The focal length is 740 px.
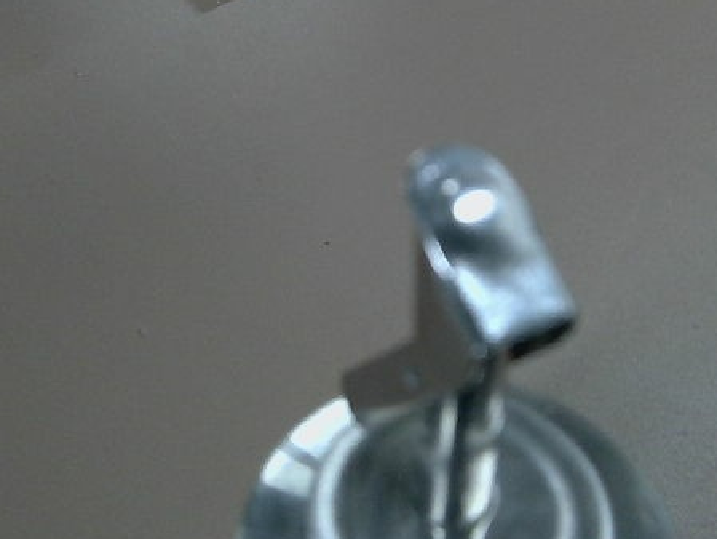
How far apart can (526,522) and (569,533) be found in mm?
12

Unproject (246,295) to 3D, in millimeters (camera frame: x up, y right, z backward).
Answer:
(-12, -51, -339)

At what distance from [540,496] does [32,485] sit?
0.655 feet

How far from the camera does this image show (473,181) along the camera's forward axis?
5.49 inches

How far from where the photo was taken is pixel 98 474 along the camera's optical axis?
0.964 ft

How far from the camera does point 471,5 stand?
18.02 inches

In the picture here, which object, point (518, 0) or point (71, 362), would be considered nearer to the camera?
point (71, 362)

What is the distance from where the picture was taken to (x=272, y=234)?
0.36m

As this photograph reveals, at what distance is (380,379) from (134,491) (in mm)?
134

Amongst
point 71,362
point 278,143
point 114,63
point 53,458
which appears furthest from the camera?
point 114,63

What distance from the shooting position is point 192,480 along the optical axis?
0.29m

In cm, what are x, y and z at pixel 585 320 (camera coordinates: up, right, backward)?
(-2.3, 10.3, -33.5)

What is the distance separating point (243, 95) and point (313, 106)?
4.0 centimetres

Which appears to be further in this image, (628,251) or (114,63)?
(114,63)

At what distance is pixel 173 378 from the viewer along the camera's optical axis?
31.6cm

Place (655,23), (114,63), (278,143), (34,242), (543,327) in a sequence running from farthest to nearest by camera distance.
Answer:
(655,23) > (114,63) > (278,143) > (34,242) > (543,327)

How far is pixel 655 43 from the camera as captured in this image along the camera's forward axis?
0.44m

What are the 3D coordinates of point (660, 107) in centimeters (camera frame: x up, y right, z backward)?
(9.1, 16.9, -41.0)

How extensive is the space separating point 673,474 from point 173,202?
25.6 centimetres

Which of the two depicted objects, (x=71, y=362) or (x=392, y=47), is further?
(x=392, y=47)

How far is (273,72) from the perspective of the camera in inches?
16.56

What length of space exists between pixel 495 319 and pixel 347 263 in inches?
8.62

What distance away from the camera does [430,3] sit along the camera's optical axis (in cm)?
45.8
